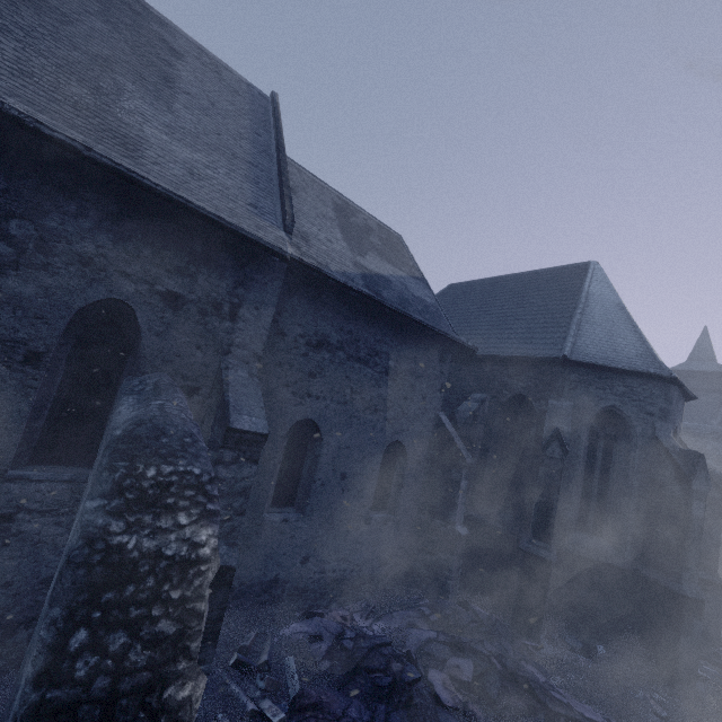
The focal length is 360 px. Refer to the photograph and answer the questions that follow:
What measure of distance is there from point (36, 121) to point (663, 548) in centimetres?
1451

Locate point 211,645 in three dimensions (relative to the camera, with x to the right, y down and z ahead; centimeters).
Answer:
(-210, 399, 506)

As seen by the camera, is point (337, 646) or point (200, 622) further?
point (337, 646)

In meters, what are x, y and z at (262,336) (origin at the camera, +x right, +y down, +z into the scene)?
(-1.88, -0.46, 6.88)

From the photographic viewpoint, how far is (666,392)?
10.1 meters

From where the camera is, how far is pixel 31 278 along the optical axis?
4852 mm

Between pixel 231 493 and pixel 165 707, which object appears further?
pixel 231 493

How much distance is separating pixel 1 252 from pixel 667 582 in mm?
14207

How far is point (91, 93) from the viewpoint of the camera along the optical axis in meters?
5.79

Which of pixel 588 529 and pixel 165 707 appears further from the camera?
pixel 588 529

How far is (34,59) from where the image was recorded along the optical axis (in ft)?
17.6

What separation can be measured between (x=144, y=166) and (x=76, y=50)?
2.89m

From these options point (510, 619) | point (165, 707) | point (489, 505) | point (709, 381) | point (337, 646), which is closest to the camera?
point (165, 707)

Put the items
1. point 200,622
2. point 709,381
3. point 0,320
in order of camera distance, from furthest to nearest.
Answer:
point 709,381 > point 0,320 > point 200,622

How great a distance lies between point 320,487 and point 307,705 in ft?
12.1

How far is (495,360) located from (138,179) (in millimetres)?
10801

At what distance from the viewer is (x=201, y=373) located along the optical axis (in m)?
6.21

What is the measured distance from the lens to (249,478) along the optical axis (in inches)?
220

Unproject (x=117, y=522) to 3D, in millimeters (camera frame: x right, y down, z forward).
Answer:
(-1680, 1118, 2494)

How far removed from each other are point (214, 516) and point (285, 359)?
4.82 m

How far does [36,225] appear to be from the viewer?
4.88 meters

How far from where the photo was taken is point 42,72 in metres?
5.31

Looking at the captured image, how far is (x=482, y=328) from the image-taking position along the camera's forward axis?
45.9ft
